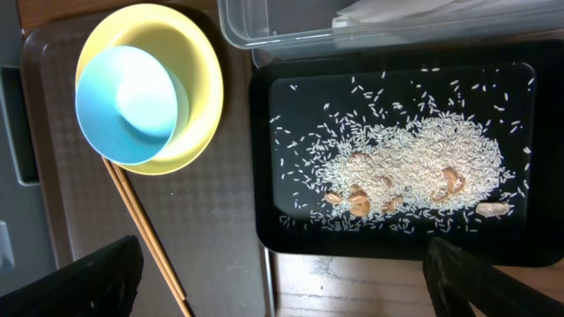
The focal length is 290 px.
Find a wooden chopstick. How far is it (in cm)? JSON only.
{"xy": [116, 173], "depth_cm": 35.2}
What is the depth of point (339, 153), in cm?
30.1
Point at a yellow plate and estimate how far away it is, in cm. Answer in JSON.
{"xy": [147, 26], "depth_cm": 31.6}
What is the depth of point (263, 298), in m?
0.34
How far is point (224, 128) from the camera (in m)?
0.32
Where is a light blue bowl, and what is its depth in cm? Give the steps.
Location: (129, 121)
Endpoints: (90, 144), (162, 67)
Size in the image = sqrt((162 - 90)^2 + (144 - 67)^2) = 105 px
Physical size ≈ 11.4 cm
Distance = focal length * physical size / size in the image = 290 * 11.4 / 105 = 31.5 cm
